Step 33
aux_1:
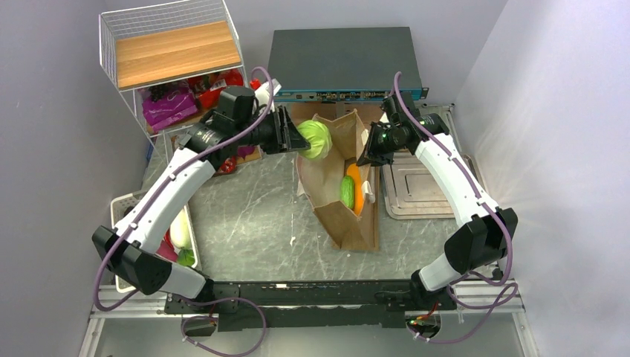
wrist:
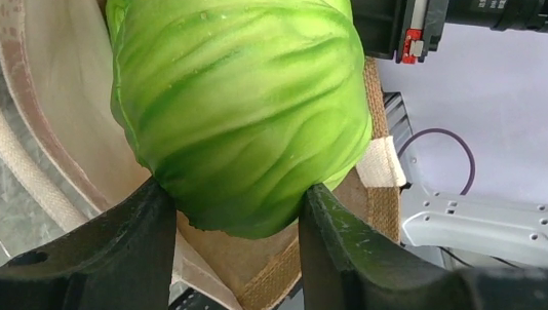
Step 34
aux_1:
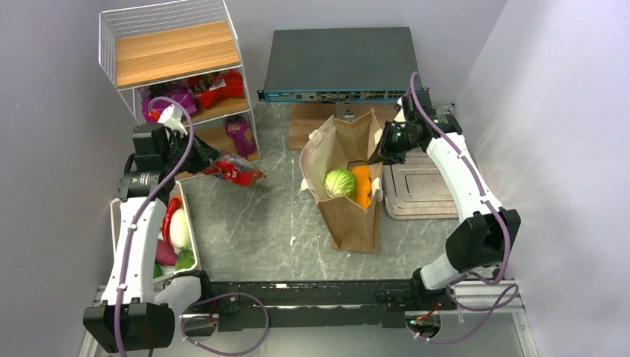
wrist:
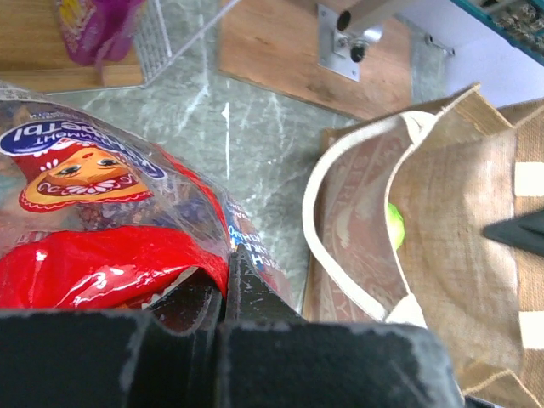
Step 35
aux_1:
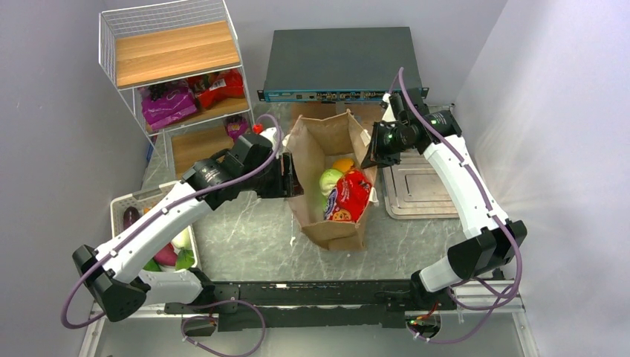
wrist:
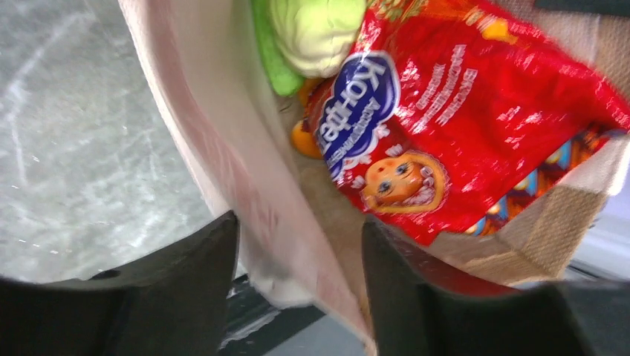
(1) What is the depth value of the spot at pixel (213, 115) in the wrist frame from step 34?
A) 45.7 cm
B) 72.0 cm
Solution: A
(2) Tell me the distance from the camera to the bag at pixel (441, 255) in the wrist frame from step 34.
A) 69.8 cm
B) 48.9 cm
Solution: B
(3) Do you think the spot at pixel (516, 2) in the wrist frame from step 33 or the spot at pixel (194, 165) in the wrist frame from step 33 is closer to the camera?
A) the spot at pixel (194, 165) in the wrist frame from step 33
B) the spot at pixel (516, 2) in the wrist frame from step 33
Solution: A
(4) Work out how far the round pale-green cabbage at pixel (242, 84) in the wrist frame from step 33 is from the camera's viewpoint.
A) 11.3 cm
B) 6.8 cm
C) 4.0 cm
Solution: A
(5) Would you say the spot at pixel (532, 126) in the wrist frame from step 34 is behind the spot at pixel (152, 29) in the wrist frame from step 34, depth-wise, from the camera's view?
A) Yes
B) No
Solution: A
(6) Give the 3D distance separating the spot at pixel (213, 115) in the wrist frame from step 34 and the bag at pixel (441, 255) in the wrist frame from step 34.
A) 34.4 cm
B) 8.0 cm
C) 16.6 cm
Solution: A
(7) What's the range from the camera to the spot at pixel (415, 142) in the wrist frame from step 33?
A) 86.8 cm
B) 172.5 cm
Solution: A
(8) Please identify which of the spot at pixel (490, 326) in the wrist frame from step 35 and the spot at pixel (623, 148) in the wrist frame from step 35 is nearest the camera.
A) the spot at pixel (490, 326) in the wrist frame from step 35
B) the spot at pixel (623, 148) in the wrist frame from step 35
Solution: A
